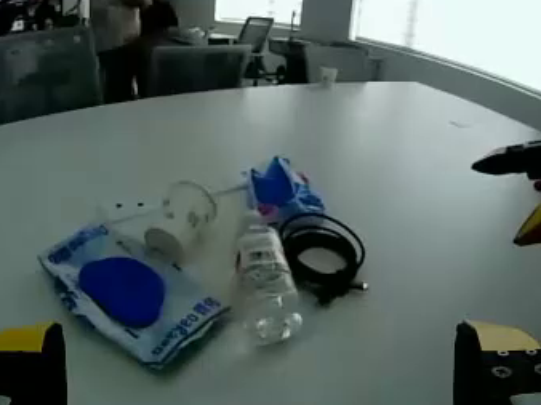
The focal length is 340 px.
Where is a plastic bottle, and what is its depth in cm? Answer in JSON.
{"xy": [264, 277], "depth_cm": 32.1}
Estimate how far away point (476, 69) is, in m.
2.137
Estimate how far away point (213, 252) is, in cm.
42.2
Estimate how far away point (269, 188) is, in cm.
52.1
